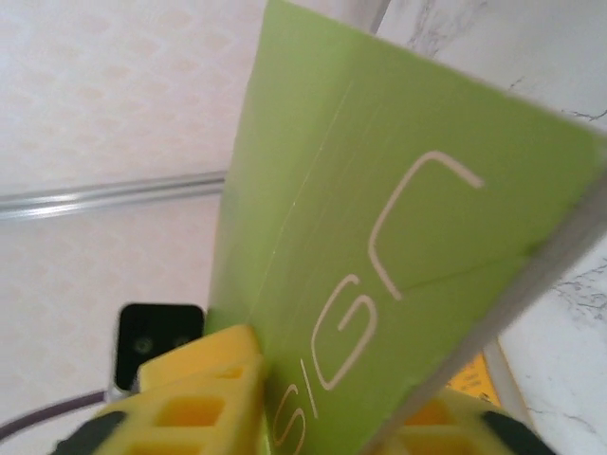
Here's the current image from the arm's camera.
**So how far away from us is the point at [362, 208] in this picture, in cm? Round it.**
7 centimeters.

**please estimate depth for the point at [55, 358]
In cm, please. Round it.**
57 centimeters.

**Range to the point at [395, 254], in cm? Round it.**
6 centimeters.

